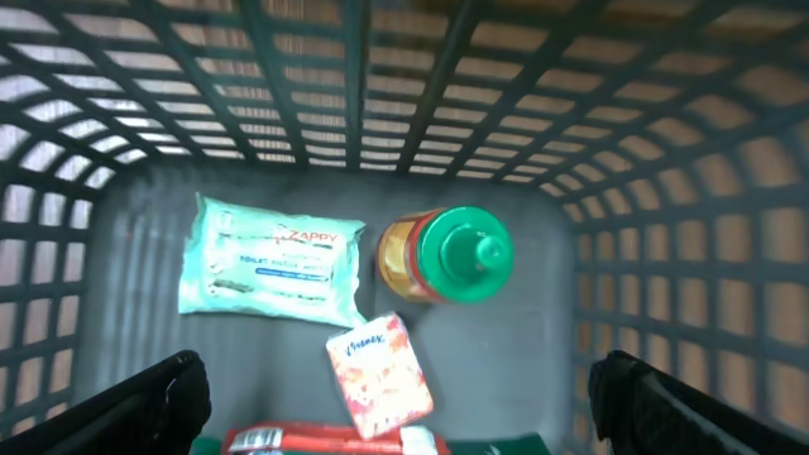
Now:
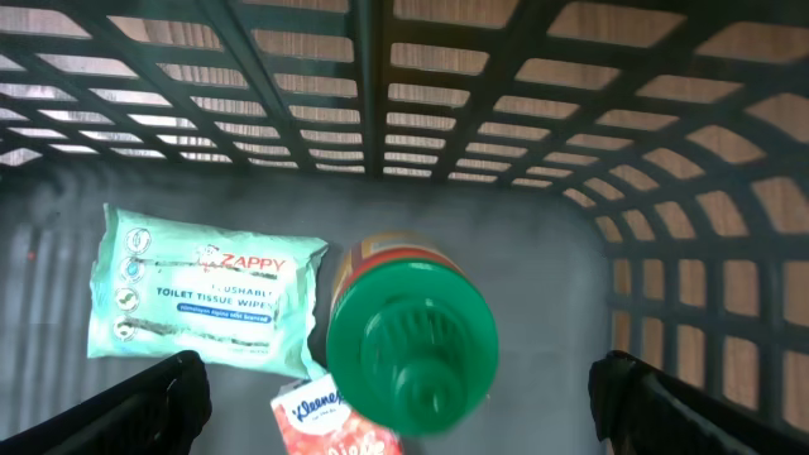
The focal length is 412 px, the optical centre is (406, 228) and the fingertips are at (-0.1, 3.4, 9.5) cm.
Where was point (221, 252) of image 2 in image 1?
[289, 229]
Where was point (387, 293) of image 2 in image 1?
[453, 223]
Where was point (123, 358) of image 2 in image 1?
[207, 313]
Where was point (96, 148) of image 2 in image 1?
[192, 150]
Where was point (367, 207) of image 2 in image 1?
[393, 198]
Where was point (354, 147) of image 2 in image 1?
[396, 150]
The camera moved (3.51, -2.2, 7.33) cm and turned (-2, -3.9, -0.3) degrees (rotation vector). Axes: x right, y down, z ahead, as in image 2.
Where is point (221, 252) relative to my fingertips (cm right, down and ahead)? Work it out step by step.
Match in image 1: (289, 229)
Lens distortion: small
Corrected for the turn = (289, 229) rotated by (2, 3.9, 0.3) degrees = (319, 214)
Disparity in x = 319 - 221 = 98 px
Pixels from centre = 319 - 406 = -87 px
Depth = (focal length * move right - pixels from centre * move ahead) / disparity = (412 * 3.51 - (-87) * 7.33) / 98 = (1446.12 - (-637.71)) / 98 = 2083.83 / 98 = 21.3 cm
Right of the camera = (x - centre x) * depth / focal length = (221 - 406) * 21.3 / 412 = -9.6 cm
Down from the camera = (y - centre y) * depth / focal length = (252 - 228) * 21.3 / 412 = 1.2 cm
From the fingertips = (right, down, depth) - fingertips = (-9.6, 1.2, 21.3) - (-0.1, 3.4, 9.5) = (-9.5, -2.2, 11.8) cm
Between the fingers? no
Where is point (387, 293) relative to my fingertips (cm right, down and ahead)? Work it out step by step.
Match in image 1: (453, 223)
Lens distortion: small
Corrected for the turn = (453, 223) rotated by (2, 3.9, 0.3) degrees = (482, 209)
Disparity in x = 482 - 387 = 95 px
Pixels from centre = 482 - 406 = 76 px
Depth = (focal length * move right - pixels from centre * move ahead) / disparity = (412 * 3.51 - 76 * 7.33) / 95 = (1446.12 - 557.08) / 95 = 889.04 / 95 = 9.4 cm
Right of the camera = (x - centre x) * depth / focal length = (387 - 406) * 9.4 / 412 = -0.4 cm
Down from the camera = (y - centre y) * depth / focal length = (293 - 228) * 9.4 / 412 = 1.5 cm
From the fingertips = (right, down, depth) - fingertips = (-0.4, 1.5, 9.4) - (-0.1, 3.4, 9.5) = (-0.3, -1.9, -0.1) cm
Between the fingers? maybe
